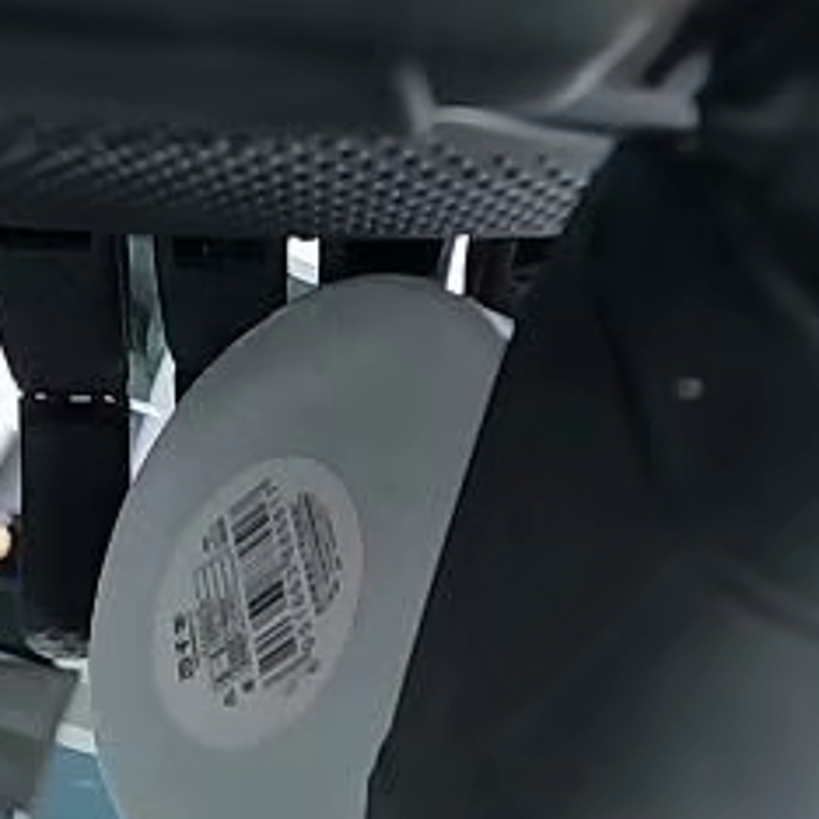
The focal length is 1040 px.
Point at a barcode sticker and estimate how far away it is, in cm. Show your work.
Location: (264, 575)
Endpoints: (259, 467), (259, 736)
Size in the image = 736 − 467 = 269 px
Physical size ≈ 2.9 cm
Distance from the camera = focal length × physical size / size in the image = 1040 × 2.9 / 269 = 11.2 cm
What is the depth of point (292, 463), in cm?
11.0
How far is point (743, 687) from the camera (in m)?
0.048
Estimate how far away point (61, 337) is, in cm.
13.9
